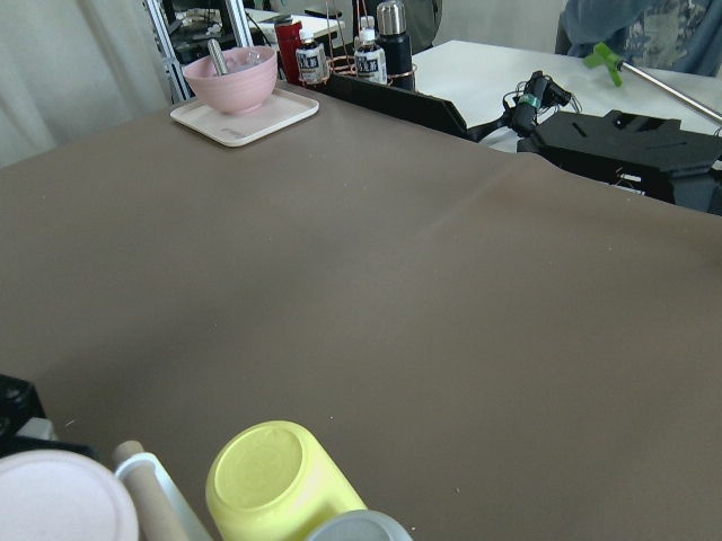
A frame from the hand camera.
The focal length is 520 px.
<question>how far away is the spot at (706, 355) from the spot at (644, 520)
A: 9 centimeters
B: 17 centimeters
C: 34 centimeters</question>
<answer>B</answer>
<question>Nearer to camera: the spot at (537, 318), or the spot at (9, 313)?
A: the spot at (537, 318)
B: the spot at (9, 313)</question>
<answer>A</answer>
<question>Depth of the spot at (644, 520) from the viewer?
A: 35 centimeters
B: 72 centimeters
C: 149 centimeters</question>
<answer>A</answer>
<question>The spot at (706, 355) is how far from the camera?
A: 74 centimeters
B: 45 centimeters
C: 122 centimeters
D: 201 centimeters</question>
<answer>B</answer>
